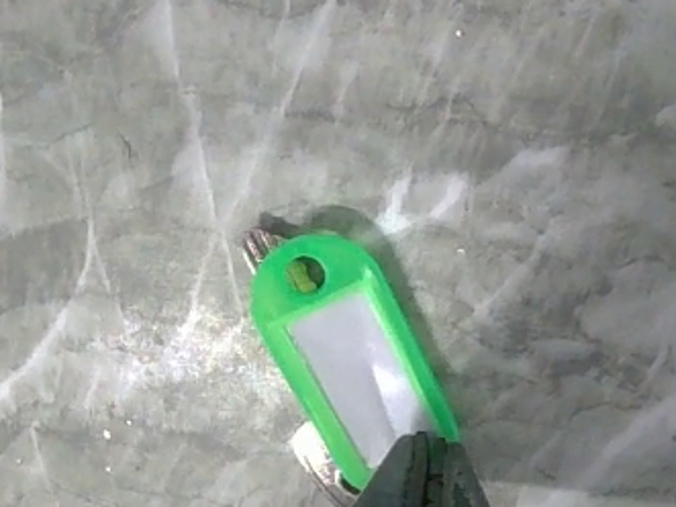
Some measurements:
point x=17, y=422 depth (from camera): 18 cm
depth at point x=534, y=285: 14 cm
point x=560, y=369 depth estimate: 14 cm
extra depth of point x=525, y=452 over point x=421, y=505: 4 cm
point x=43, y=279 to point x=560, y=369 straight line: 9 cm
